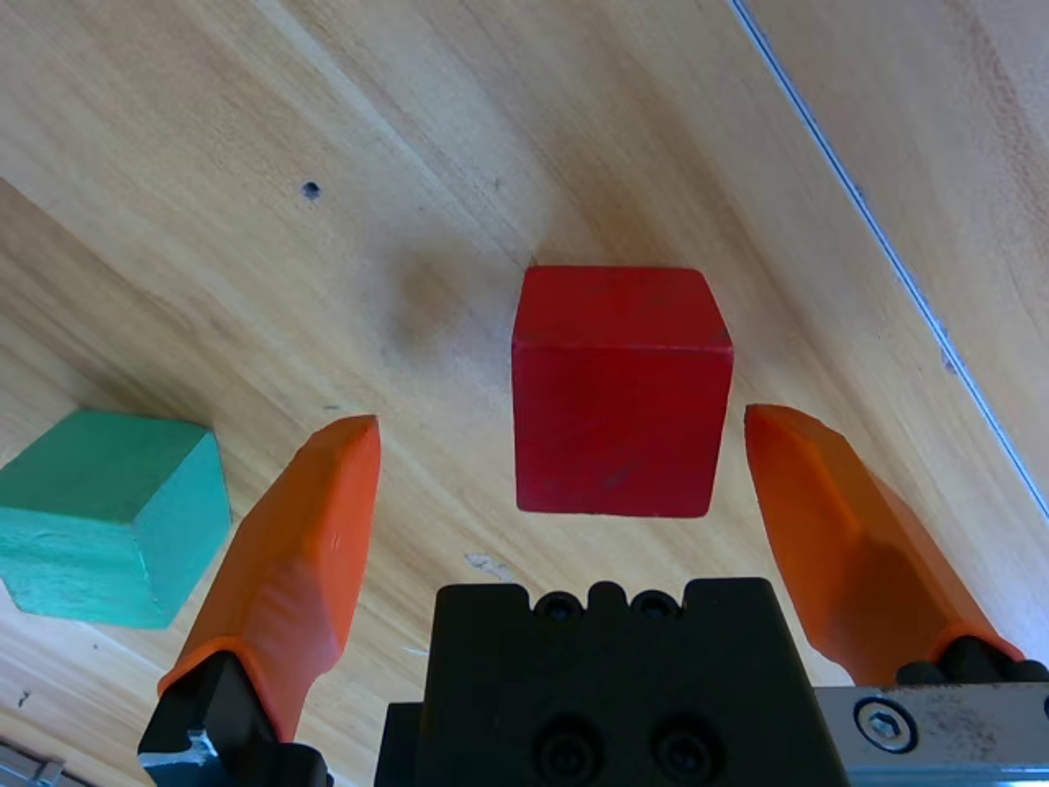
viewer distance to the red cube at pixel 620,391 (inches) ... 4.7
the red cube at pixel 620,391 - width (inches) ... 1.5
depth of the green cube at pixel 105,518 (inches) ... 5.9
